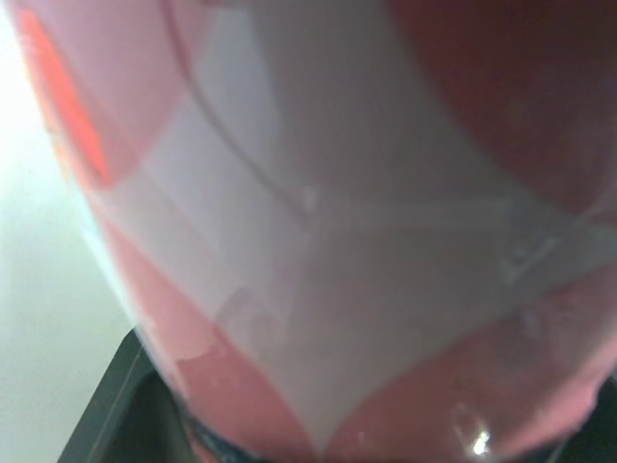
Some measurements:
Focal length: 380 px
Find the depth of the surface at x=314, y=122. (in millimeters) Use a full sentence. The estimated depth of the surface at x=314, y=122 from the camera is 130 millimeters.
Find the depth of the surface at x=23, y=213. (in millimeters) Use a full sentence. The estimated depth of the surface at x=23, y=213 from the camera is 135 millimeters.
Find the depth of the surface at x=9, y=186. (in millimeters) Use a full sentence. The estimated depth of the surface at x=9, y=186 from the camera is 139 millimeters.
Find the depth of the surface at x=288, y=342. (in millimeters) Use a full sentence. The estimated depth of the surface at x=288, y=342 from the camera is 96 millimeters.
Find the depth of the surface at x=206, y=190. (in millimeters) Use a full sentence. The estimated depth of the surface at x=206, y=190 from the camera is 125 millimeters.
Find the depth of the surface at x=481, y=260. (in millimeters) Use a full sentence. The estimated depth of the surface at x=481, y=260 from the camera is 123 millimeters.
